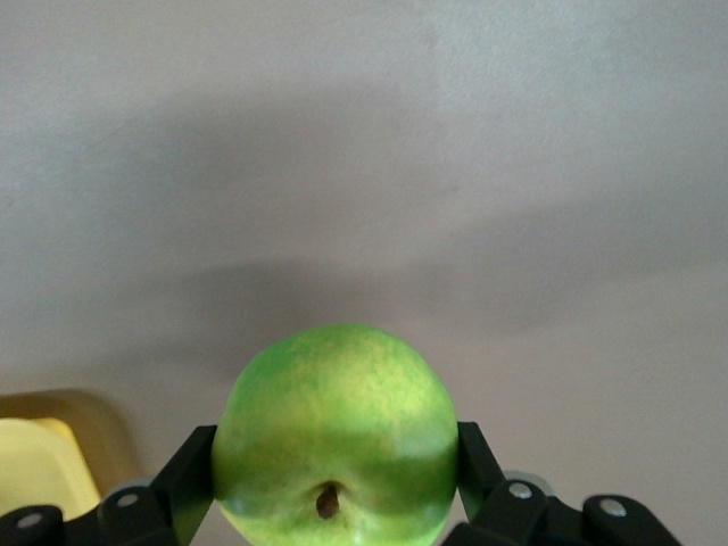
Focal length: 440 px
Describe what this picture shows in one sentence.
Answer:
A black gripper holds a green apple above a plain greyish surface, with part of a yellow object visible at the lower left.
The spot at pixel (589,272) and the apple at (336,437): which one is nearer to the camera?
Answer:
apple at (336,437)
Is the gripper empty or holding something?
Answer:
Holding something
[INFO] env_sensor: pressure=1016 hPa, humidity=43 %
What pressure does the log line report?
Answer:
1016 hPa
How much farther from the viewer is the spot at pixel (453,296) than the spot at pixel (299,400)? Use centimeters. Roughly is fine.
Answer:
16
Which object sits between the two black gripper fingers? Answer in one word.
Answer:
Apple
